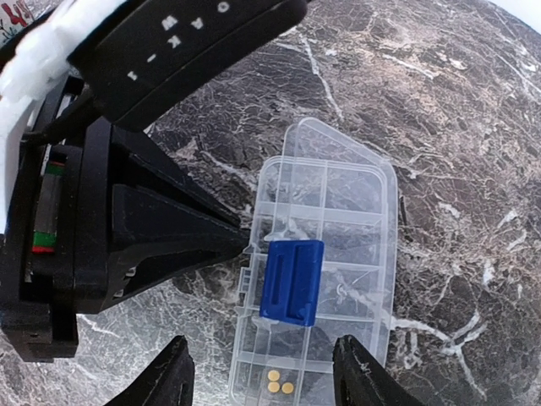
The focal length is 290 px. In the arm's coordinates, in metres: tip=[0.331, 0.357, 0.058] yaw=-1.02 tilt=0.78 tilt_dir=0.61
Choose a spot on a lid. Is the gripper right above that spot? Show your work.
Lid: at (327, 192)
Where the gripper would land: (270, 336)
Gap right in the picture: about 0.032 m
Gap up in the picture: about 0.075 m
Picture right, in the arm's axes = (cos(yaw), sin(yaw)) = (cos(-1.02), sin(-1.02)) = (0.523, -0.852)
Picture up, in the arm's axes = (-sin(yaw), cos(yaw)) = (0.852, 0.523)
Move = gap right * picture right + gap up * picture up = 0.032 * (0.523, -0.852) + 0.075 * (0.852, 0.523) = (0.081, 0.012) m
New position = tip + move = (0.331, 0.357) + (0.081, 0.012) = (0.412, 0.369) m
Distance to move = sqrt(0.081^2 + 0.012^2) = 0.082 m
Lined up (within 0.02 m)? 0.082 >= 0.02, so no
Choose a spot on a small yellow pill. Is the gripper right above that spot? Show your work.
Small yellow pill: at (273, 386)
Where the gripper would land: (270, 336)
Gap right in the picture: about 0.002 m
Gap up in the picture: about -0.028 m
Picture right, in the arm's axes = (cos(yaw), sin(yaw)) = (cos(-1.02), sin(-1.02)) = (0.523, -0.852)
Picture up, in the arm's axes = (-sin(yaw), cos(yaw)) = (0.852, 0.523)
Move = gap right * picture right + gap up * picture up = 0.002 * (0.523, -0.852) + (-0.028) * (0.852, 0.523) = (-0.023, -0.016) m
New position = tip + move = (0.331, 0.357) + (-0.023, -0.016) = (0.308, 0.341) m
Distance to move = sqrt((-0.023)^2 + (-0.016)^2) = 0.028 m
Lined up (within 0.02 m)? 0.028 >= 0.02, so no
